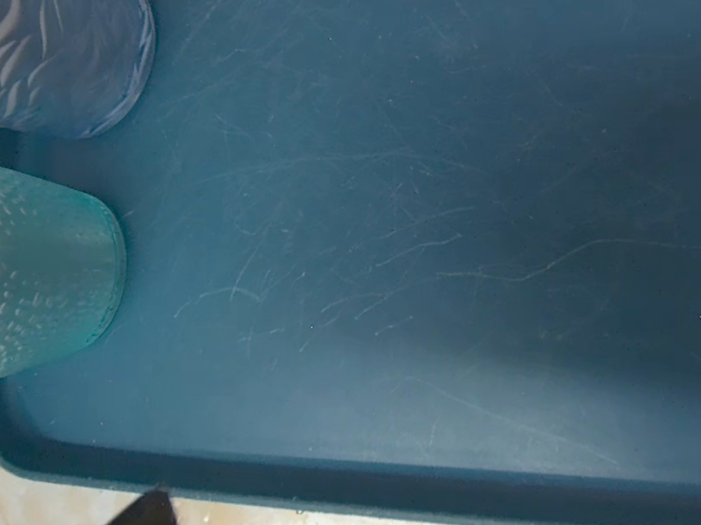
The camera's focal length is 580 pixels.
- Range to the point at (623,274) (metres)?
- 0.158 m
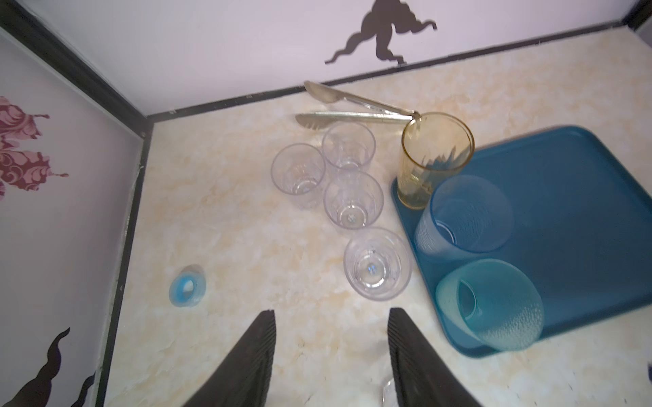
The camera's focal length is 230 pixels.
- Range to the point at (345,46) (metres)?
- 0.497 m
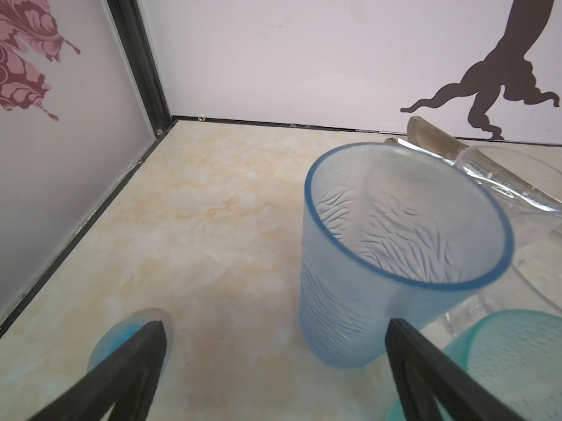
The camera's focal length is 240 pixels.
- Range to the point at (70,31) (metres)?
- 0.279 m
